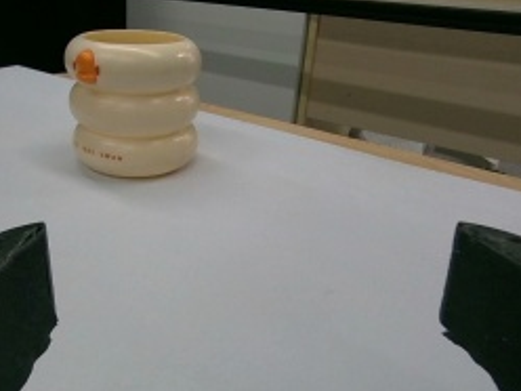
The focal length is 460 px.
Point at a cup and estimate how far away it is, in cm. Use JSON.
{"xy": [133, 101], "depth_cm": 32.4}
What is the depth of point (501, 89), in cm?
121.4
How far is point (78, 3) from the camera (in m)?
1.484
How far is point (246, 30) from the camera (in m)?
1.512
